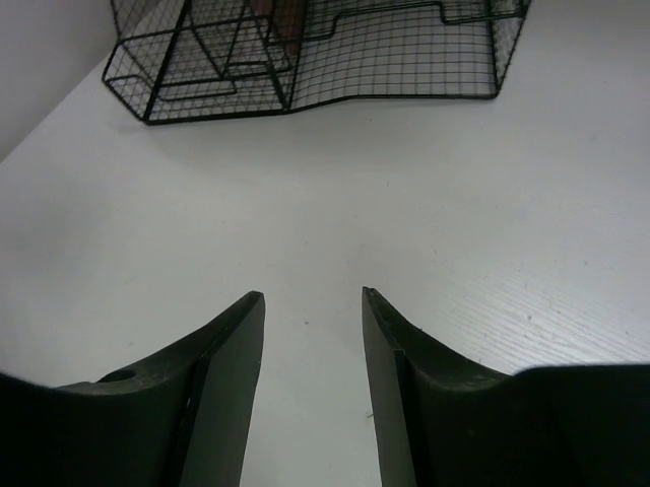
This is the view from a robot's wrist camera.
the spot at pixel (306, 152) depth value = 41.0 cm
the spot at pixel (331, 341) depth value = 32.5 cm
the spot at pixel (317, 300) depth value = 34.2 cm
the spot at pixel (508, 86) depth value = 39.3 cm
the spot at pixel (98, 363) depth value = 35.7 cm
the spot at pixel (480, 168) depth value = 36.2 cm
